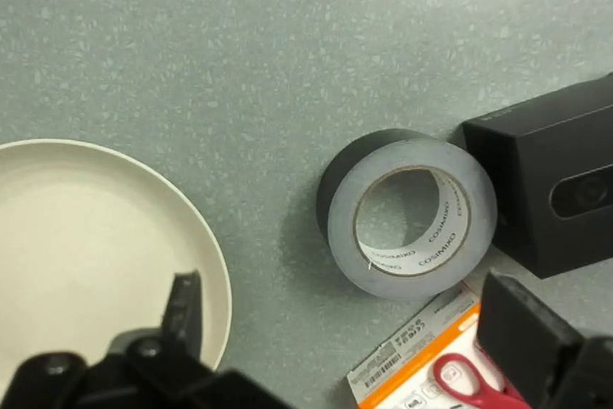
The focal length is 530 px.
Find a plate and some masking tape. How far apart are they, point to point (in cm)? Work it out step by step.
Plate: at (52, 234), depth ≈ 41.5 cm
Masking tape: at (411, 271), depth ≈ 38.0 cm
Difference in the image plane ≈ 27.2 cm
Depth difference = 41.5 − 38.0 = 3.5 cm
Distance = √(difference in the image plane² + depth difference²) = √(27.2² + 3.5²) = 27.4 cm
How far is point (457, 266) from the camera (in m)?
0.37
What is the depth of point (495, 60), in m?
0.38
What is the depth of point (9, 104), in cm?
39.1
